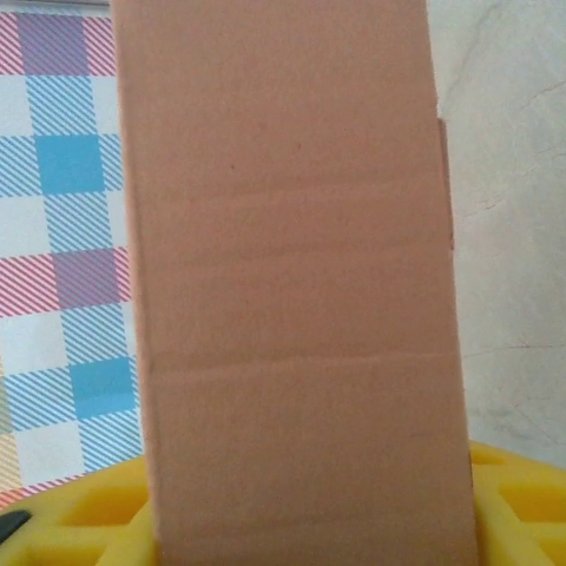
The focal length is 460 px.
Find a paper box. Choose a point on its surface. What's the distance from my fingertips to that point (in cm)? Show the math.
Where the fingertips would meet: pixel (326, 459), depth ≈ 9.3 cm
Paper box: pixel (285, 170), depth ≈ 5.9 cm
Ahead = object depth - fingertip depth = 5.9 - 9.3 = -3.4 cm
Right of the fingertips ≈ -0.6 cm
Down from the fingertips ≈ -5.0 cm
Total distance = √(ahead² + right² + down²) = √((-3.4)² + (-0.6)² + (-5.0)²) = 6.1 cm
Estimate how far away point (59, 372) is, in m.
0.704
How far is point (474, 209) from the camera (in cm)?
27.7
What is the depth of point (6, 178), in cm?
66.9
